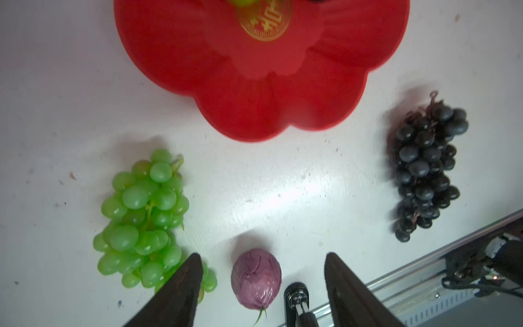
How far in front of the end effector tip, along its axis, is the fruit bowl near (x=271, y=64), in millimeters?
About 164 mm, forward only.
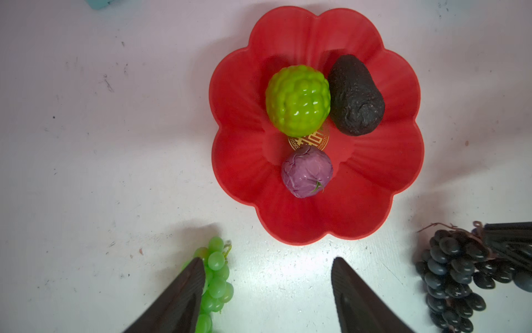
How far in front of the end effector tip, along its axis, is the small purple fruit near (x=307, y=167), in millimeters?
About 119 mm, forward only.
